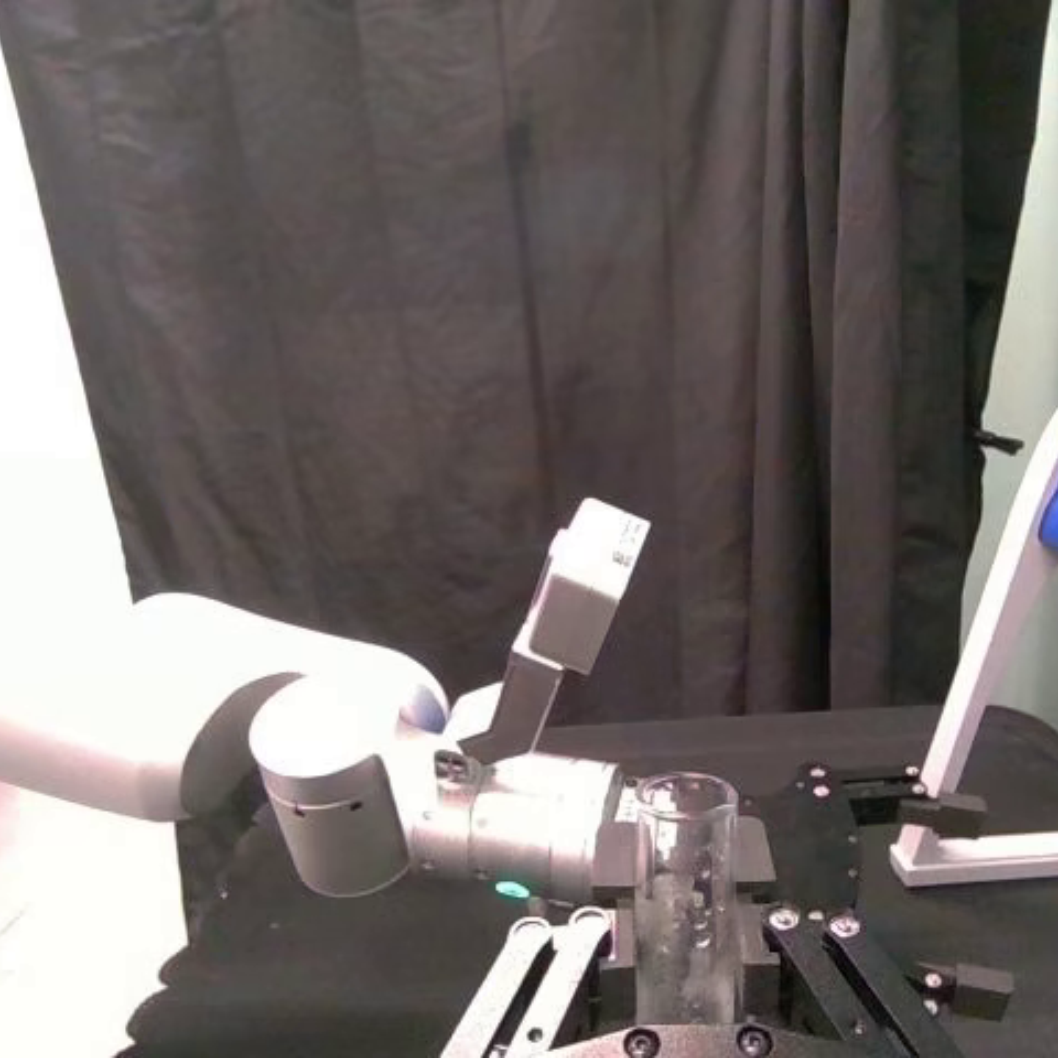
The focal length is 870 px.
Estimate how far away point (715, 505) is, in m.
1.11
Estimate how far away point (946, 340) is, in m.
0.84
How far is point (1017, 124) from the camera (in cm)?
97.6
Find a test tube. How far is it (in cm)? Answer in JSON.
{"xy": [686, 913], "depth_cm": 14.5}
